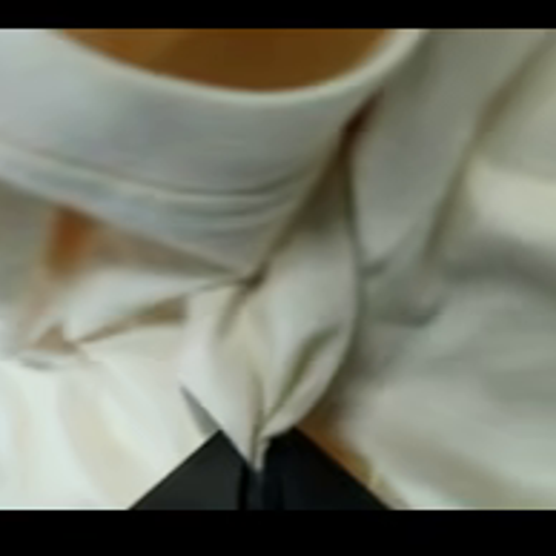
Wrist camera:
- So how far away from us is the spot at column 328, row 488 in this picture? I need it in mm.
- 138mm
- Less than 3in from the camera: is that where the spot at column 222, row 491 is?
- no
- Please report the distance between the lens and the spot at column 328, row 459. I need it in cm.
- 15.6cm
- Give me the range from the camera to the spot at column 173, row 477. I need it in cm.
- 14.2cm
